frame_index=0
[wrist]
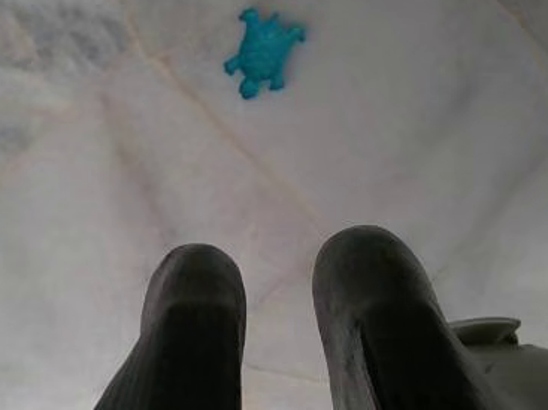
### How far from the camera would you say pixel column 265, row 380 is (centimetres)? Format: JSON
{"estimate_cm": 65.4}

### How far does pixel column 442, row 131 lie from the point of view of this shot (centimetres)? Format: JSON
{"estimate_cm": 65.3}

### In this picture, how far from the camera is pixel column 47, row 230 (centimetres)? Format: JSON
{"estimate_cm": 67.8}

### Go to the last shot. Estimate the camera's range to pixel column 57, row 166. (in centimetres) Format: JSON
{"estimate_cm": 68.0}

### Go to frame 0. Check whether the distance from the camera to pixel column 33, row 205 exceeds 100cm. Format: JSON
{"estimate": false}

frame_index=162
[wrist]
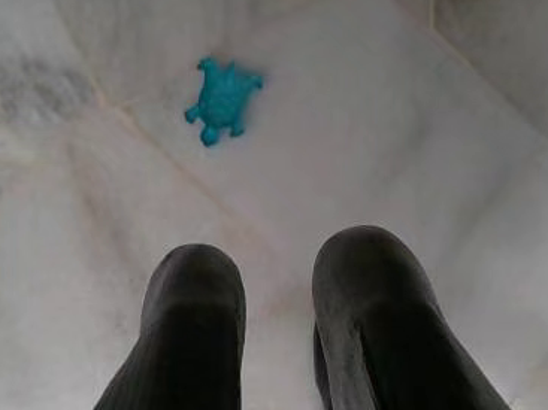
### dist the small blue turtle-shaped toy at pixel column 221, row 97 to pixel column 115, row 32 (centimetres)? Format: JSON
{"estimate_cm": 15.0}

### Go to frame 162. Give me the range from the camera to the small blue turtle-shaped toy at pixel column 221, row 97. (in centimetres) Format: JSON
{"estimate_cm": 65.9}

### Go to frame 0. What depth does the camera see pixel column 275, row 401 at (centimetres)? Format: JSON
{"estimate_cm": 65.3}

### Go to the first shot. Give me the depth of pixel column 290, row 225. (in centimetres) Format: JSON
{"estimate_cm": 65.6}

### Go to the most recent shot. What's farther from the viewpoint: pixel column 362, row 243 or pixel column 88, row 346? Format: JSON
{"estimate": "pixel column 88, row 346"}

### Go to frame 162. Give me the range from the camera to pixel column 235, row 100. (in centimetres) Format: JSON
{"estimate_cm": 65.9}

